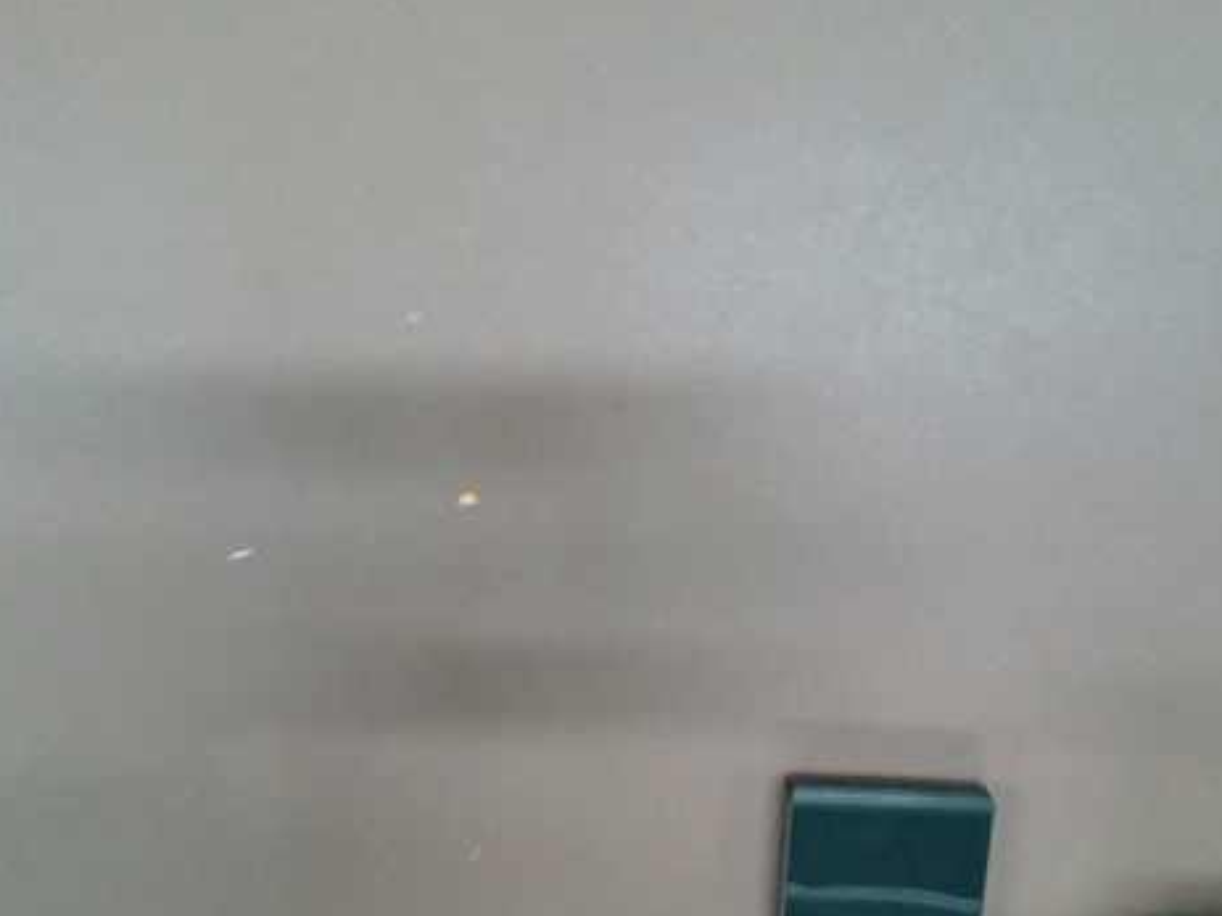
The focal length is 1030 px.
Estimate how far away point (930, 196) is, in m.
0.32
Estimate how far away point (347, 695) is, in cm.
36.3
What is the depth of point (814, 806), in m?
0.36
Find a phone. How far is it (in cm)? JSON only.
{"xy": [885, 883], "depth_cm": 36.2}
